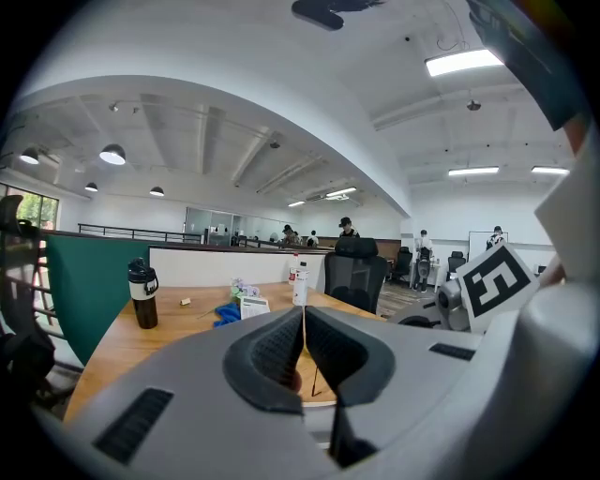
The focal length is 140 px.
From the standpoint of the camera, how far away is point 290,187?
5.309 meters

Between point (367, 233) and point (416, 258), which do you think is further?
point (367, 233)

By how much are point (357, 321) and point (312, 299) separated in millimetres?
746

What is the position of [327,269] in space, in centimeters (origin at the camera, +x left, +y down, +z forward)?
(-24.5, 26.4, 119.5)

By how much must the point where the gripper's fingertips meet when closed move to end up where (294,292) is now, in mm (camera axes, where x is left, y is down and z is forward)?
(30, 212, 572)

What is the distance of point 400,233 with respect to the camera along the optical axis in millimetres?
3775

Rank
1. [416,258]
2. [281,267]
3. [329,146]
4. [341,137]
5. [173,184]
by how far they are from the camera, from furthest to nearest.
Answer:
1. [173,184]
2. [416,258]
3. [341,137]
4. [329,146]
5. [281,267]

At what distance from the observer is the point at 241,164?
415.7cm

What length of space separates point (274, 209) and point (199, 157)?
129.77 inches

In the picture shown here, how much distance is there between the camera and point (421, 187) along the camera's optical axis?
3.206m

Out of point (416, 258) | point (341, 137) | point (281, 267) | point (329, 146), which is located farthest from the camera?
point (416, 258)

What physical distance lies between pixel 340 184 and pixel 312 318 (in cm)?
487.7

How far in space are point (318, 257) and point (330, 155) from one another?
3.849ft

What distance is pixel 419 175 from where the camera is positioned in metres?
3.023

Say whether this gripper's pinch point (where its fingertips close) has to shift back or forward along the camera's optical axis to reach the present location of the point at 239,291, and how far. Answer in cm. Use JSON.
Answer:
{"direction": "forward", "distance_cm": 50.1}

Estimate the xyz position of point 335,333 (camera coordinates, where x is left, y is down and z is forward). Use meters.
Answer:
(-0.021, 0.056, 0.073)

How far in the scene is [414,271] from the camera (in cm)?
335.3

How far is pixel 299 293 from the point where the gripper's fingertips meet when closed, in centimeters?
60.3

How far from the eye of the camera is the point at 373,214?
4.504 meters

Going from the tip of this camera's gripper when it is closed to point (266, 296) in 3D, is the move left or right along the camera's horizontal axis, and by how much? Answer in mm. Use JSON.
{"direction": "left", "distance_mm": 185}

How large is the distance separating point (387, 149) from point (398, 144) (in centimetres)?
32.2

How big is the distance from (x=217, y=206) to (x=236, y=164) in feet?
5.810

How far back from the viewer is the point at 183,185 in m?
4.084

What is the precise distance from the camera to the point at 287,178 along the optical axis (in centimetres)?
463.2

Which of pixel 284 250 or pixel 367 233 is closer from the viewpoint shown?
pixel 284 250

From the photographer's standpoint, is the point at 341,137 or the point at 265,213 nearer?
the point at 341,137

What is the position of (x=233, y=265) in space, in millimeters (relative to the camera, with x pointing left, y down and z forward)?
(394, 161, 803)
